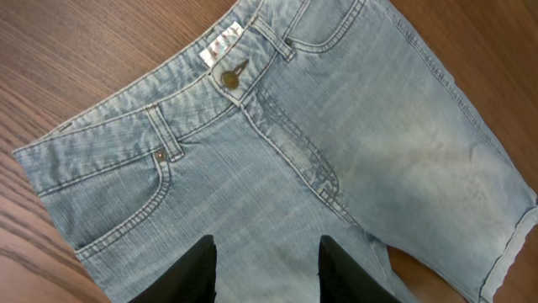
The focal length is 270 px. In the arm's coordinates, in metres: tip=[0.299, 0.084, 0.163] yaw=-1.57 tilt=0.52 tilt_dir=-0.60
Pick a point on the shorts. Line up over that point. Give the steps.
Shorts: at (301, 133)
Spot straight below the gripper: (211, 181)
Offset right in the picture ≈ 0.094 m
Offset up in the picture ≈ 0.048 m
Picture right, in the arm's axes = (cos(yaw), sin(yaw)) = (cos(-1.57), sin(-1.57)) = (0.001, -1.000)
Picture up, in the arm's axes = (-sin(yaw), cos(yaw)) = (1.000, 0.001)
Move = offset right × picture right + offset up × picture up = 0.094 × (0.001, -1.000) + 0.048 × (1.000, 0.001) = (0.048, -0.094) m
New position = tip + move = (0.299, 0.084) + (0.048, -0.094) = (0.347, -0.010) m
Length of the move = √(0.048² + (-0.094)²) = 0.106 m
Lined up to begin with (within 0.02 m)? 0.106 ≥ 0.02, so no
